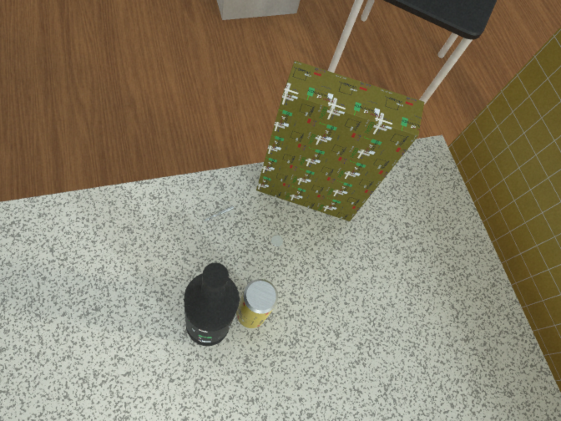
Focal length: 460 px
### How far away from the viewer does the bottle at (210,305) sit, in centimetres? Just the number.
57.8

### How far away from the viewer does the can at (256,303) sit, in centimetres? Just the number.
68.6

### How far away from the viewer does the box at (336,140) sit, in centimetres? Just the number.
70.4

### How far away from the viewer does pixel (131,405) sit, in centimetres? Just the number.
72.0

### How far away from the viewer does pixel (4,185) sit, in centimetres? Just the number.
152.3

